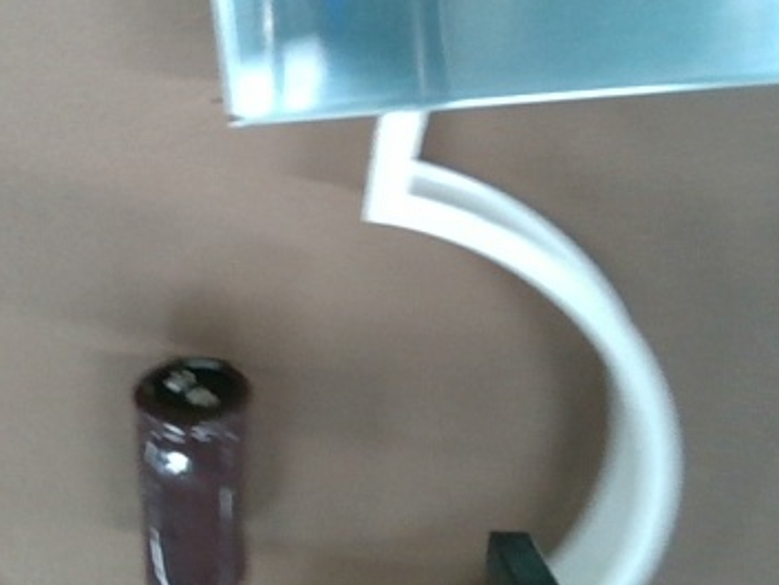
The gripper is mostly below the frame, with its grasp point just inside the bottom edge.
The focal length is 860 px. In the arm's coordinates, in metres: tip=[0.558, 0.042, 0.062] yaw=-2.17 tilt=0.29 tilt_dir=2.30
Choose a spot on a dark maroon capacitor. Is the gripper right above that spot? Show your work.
Dark maroon capacitor: pixel (193, 475)
Going straight down, the gripper lands at: (267, 387)
Offset right in the image ~ -0.017 m
Offset up in the image ~ -0.013 m
Image right, in the arm's axes = (cos(yaw), sin(yaw)) = (cos(-2.17), sin(-2.17)) = (-0.564, -0.826)
Image up, in the arm's axes = (-sin(yaw), cos(yaw)) = (0.826, -0.564)
Move = offset right * image right + offset up * image up = -0.017 * (-0.564, -0.826) + (-0.013) * (0.826, -0.564) = (-0.001, 0.021) m
Target = tip + move = (0.558, 0.042) + (-0.001, 0.021) = (0.557, 0.063) m
Distance to move = sqrt((-0.001)**2 + 0.021**2) = 0.021 m
Lined up (within 0.02 m)? 0.021 >= 0.02, so no
